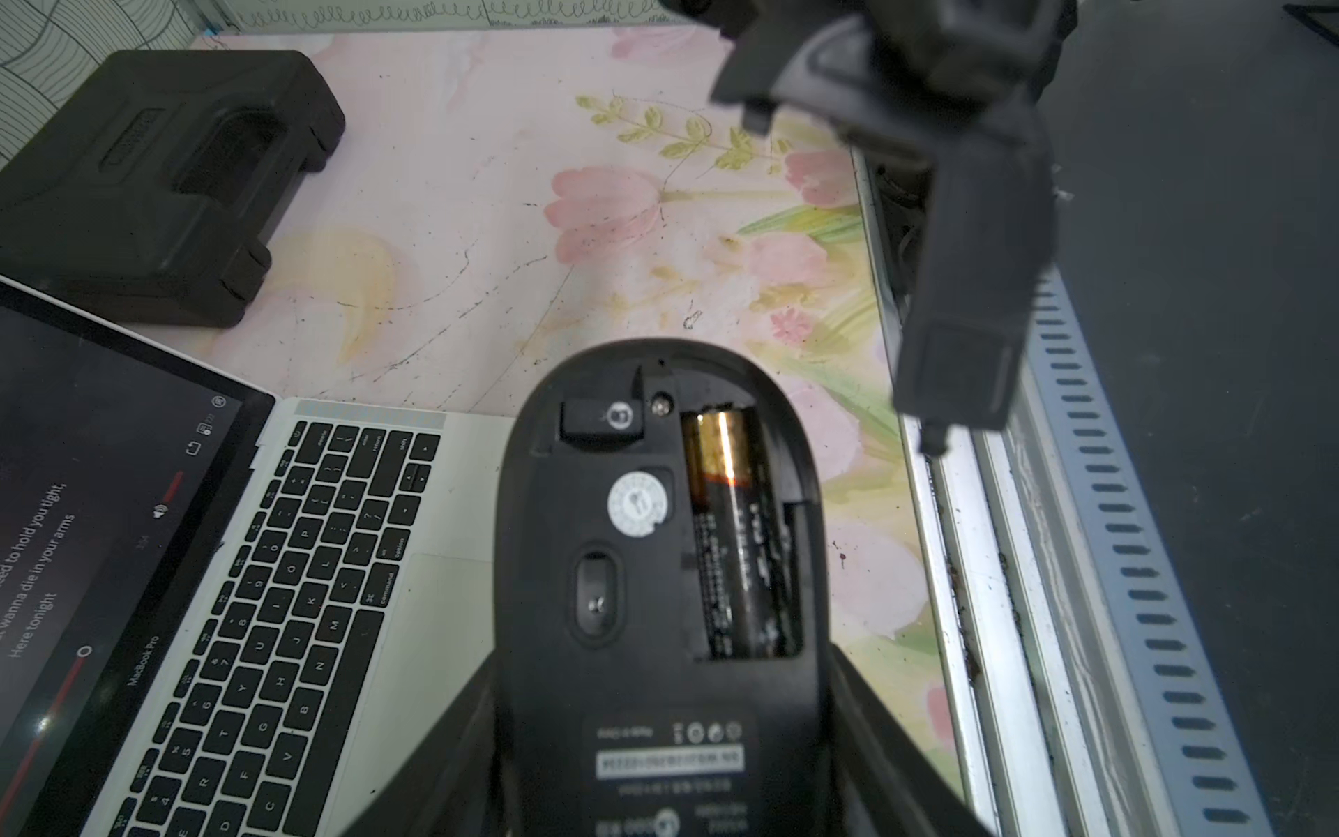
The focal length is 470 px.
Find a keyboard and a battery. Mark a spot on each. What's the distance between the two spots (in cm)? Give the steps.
Keyboard: pixel (239, 762), depth ≈ 23.5 cm
Battery: pixel (741, 562), depth ≈ 8.1 cm
Difference across the image ≈ 26.6 cm
Depth difference = 23.5 − 8.1 = 15.4 cm
Distance = √(difference across the image² + depth difference²) = √(26.6² + 15.4²) = 30.7 cm
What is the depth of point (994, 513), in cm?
28.2
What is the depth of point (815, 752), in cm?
7.5
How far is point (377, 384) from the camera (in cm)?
33.3
